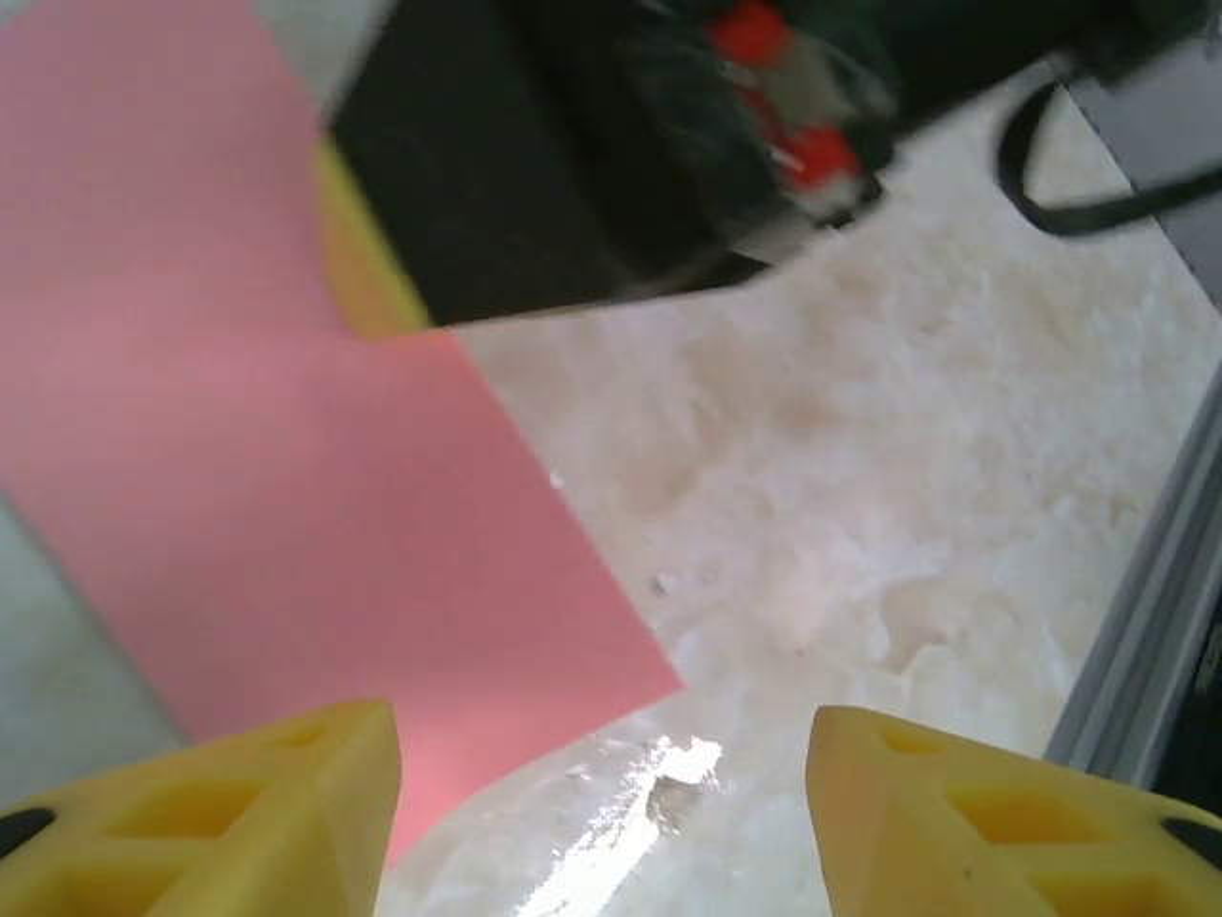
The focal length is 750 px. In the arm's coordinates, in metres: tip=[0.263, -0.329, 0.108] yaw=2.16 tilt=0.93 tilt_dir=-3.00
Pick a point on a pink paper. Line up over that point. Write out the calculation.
Pink paper: at (302, 516)
Spot straight below the gripper: (396, 738)
Error right in the image: about -0.026 m
Error up in the image: about 0.049 m
Image right, in the arm's axes = (cos(yaw), sin(yaw)) = (cos(2.16), sin(2.16)) = (-0.556, 0.831)
Image up, in the arm's axes = (-sin(yaw), cos(yaw)) = (-0.831, -0.556)
Move = error right * image right + error up * image up = -0.026 * (-0.556, 0.831) + 0.049 * (-0.831, -0.556) = (-0.026, -0.049) m
New position = tip + move = (0.263, -0.329) + (-0.026, -0.049) = (0.237, -0.378) m
Distance to move = sqrt((-0.026)^2 + (-0.049)^2) = 0.055 m
Lined up before moving (within 0.02 m)? 0.055 >= 0.02, so no
